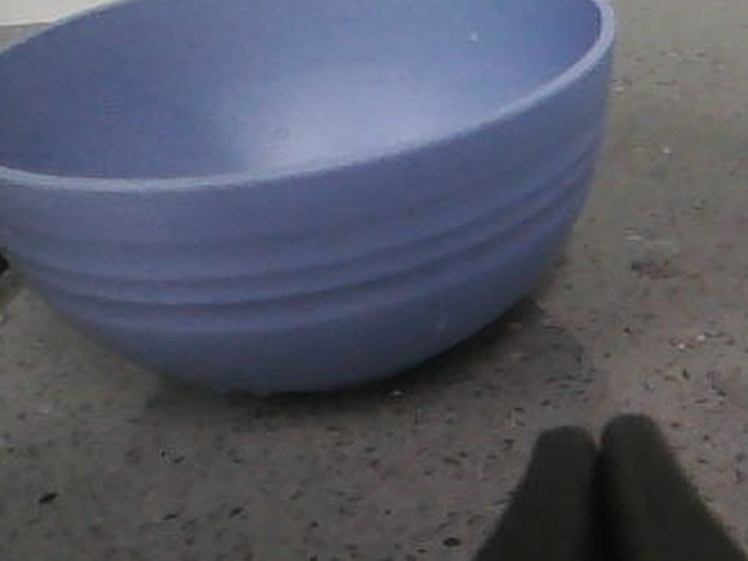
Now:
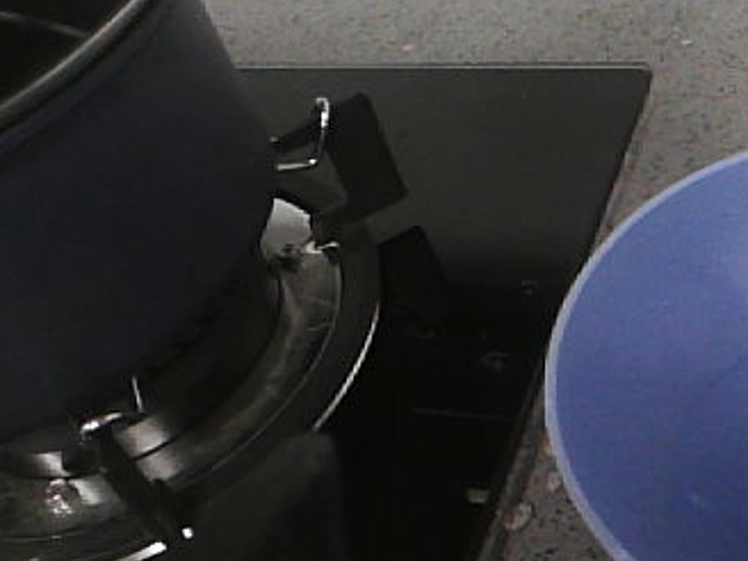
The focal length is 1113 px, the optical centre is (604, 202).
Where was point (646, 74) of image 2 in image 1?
hidden
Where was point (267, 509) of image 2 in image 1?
on the gripper
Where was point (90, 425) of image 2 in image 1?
out of view
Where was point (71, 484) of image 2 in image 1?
out of view
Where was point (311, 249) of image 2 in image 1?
out of view
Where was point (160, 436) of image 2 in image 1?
out of view
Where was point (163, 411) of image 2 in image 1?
out of view
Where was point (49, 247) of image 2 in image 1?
out of view
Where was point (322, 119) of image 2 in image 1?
out of view
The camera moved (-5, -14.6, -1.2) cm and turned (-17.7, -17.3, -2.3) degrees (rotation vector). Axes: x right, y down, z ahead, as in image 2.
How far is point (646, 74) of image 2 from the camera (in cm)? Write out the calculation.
Match in image 1: hidden, so can't triangulate
Depth ≈ 45.9 cm
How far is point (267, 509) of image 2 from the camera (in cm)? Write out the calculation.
Match in image 1: it moves with the camera, so can't triangulate
Depth ≈ 9.3 cm
